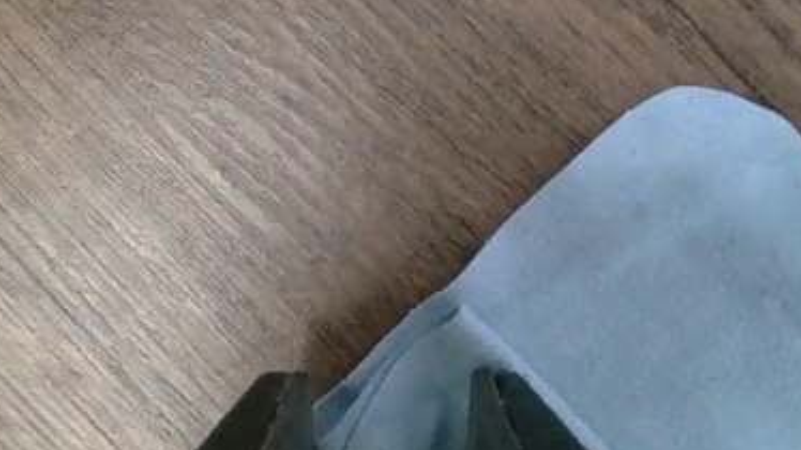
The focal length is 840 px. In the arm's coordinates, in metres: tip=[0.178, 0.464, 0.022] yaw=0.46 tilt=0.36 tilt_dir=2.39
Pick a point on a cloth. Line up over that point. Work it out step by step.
Cloth: pixel (767, 367)
Where the gripper would land: (391, 410)
Offset right in the image ≈ 0.042 m
Offset up in the image ≈ 0.007 m
Image right, in the arm's axes = (cos(yaw), sin(yaw)) = (cos(0.46), sin(0.46)) = (0.896, 0.444)
Image up, in the arm's axes = (-sin(yaw), cos(yaw)) = (-0.444, 0.896)
Move = offset right * image right + offset up * image up = 0.042 * (0.896, 0.444) + 0.007 * (-0.444, 0.896) = (0.035, 0.025) m
Goal = tip + move = (0.178, 0.464) + (0.035, 0.025) = (0.213, 0.489) m
Length of the move = sqrt(0.035^2 + 0.025^2) = 0.043 m
Lined up already (within 0.02 m)? 0.043 >= 0.02, so no
